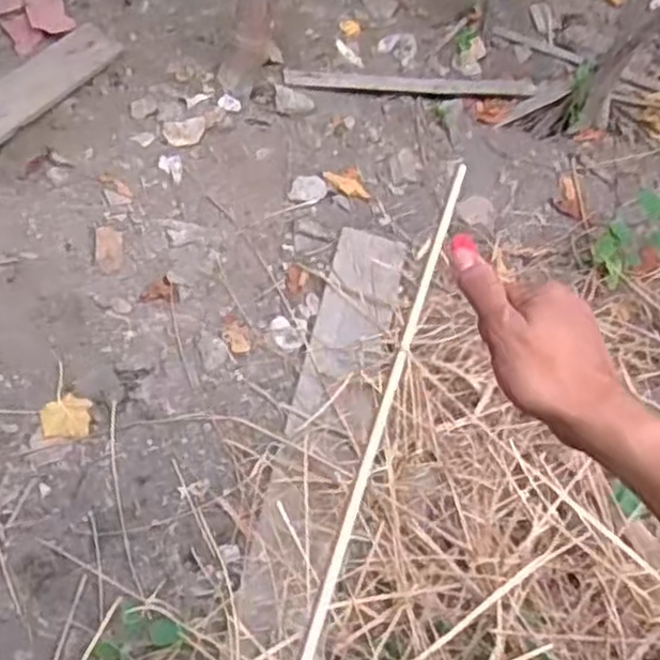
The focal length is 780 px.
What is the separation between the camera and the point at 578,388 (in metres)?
0.445

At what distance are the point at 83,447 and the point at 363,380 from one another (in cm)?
37.0

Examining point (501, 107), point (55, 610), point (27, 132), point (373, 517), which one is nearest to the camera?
point (55, 610)

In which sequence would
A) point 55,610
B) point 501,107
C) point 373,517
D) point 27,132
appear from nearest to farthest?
point 55,610
point 373,517
point 27,132
point 501,107

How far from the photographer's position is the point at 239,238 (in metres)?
1.185

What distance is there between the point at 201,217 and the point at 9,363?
1.221 feet

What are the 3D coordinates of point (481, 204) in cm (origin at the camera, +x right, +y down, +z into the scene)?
(24.4, -20.3, 128.7)

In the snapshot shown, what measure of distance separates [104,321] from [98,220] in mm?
175

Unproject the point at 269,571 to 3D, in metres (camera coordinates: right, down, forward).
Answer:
(-0.068, 0.268, 0.856)

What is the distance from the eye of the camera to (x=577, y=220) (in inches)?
52.80

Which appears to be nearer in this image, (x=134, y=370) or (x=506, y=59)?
(x=134, y=370)

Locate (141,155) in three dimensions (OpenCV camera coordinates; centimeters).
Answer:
(-29.7, -27.5, 120.9)

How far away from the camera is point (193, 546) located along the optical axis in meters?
0.886

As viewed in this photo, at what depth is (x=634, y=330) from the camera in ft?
3.826

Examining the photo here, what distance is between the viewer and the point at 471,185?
1401mm

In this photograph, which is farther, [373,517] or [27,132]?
[27,132]

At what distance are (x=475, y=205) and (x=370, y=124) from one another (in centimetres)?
24.9

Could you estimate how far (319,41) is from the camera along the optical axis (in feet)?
4.702

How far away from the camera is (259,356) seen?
1.069 m

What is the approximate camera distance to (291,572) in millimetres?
857

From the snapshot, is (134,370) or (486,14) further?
(486,14)

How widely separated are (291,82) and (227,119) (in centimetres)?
14.7

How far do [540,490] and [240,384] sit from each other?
0.401 m
